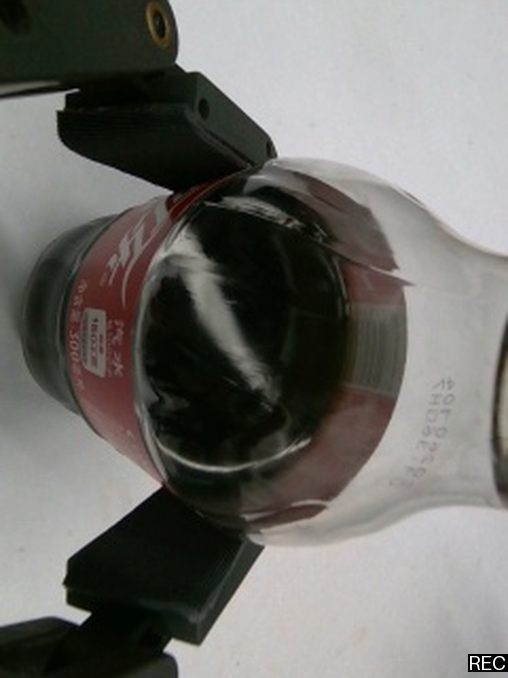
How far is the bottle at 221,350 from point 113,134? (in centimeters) I get 4.0 cm.
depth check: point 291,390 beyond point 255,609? nope
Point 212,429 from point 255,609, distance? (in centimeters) ~17.5 cm
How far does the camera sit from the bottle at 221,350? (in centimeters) That's 6.8 cm.
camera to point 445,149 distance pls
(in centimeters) Approximately 26.5 cm.
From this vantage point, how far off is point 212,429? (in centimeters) I'd say 7.0 cm.
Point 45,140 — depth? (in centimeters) The depth is 14.2 cm.
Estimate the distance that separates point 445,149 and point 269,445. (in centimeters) Approximately 25.9 cm.
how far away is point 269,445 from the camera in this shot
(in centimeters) It's roughly 7.0 cm from the lens.
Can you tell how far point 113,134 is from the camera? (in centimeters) Somewhere near 7.3 cm.
